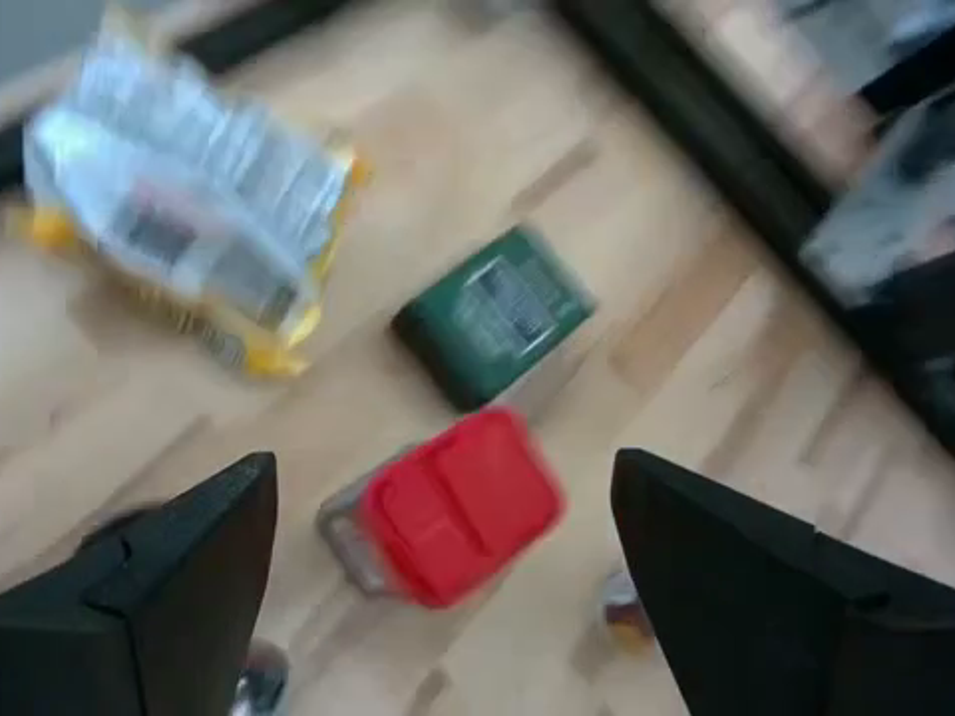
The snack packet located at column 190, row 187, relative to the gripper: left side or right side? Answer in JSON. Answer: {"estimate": "left"}
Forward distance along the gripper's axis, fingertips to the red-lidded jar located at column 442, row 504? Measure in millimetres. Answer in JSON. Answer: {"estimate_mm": 87}
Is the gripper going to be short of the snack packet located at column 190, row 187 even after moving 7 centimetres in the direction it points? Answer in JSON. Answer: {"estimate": true}
